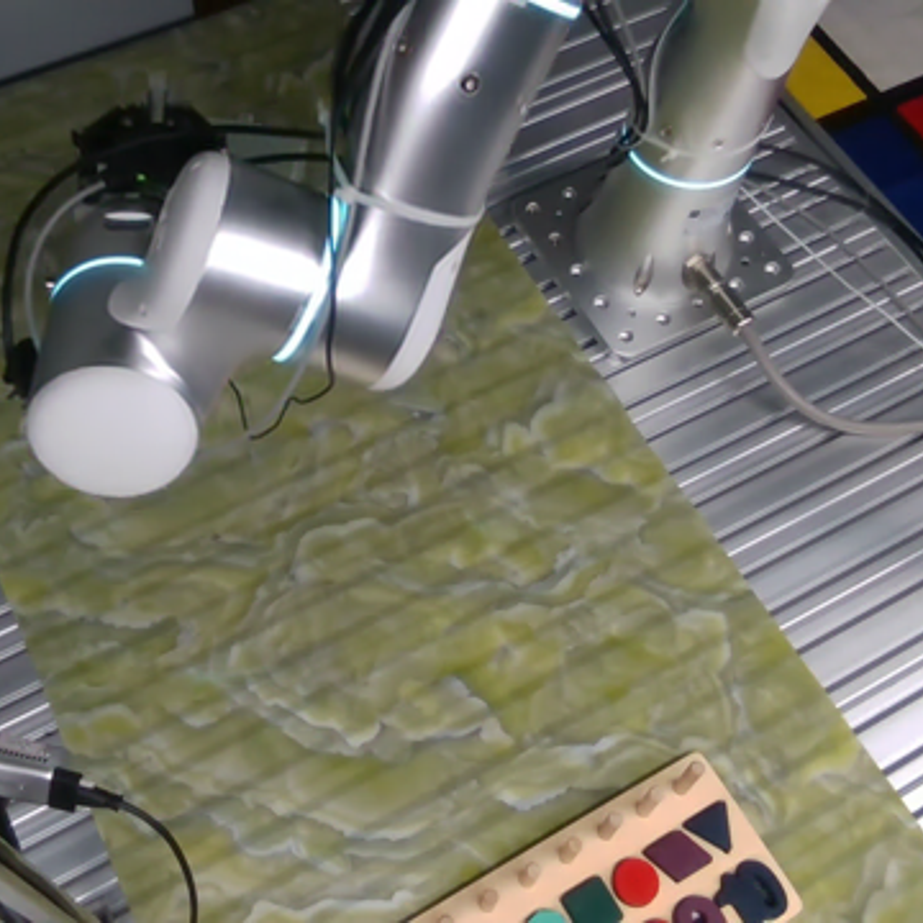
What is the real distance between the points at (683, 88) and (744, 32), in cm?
8.6
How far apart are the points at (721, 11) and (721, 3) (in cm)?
0.8
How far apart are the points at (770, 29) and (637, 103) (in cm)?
17.1
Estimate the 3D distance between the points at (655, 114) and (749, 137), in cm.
8.6
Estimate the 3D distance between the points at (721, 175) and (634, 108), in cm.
9.9
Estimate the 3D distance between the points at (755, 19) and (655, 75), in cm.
12.9
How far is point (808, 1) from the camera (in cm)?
89.1
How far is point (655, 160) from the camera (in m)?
1.068
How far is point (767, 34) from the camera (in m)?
0.906
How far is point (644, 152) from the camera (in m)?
1.072
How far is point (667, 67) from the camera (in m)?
0.997
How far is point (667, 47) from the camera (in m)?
0.994
